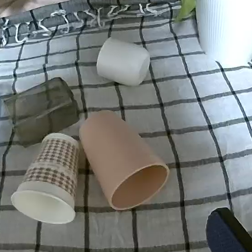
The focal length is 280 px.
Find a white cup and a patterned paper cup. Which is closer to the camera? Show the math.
White cup: pixel (122, 60), depth ≈ 39.9 cm
Patterned paper cup: pixel (49, 179), depth ≈ 28.7 cm
Comparison: 28.7 < 39.9
Answer: patterned paper cup
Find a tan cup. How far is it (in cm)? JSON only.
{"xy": [122, 164], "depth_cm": 27.9}
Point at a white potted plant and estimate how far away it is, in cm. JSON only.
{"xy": [236, 24], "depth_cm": 35.8}
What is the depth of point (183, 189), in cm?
32.1
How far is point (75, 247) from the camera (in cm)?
29.9
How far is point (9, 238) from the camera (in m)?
0.317
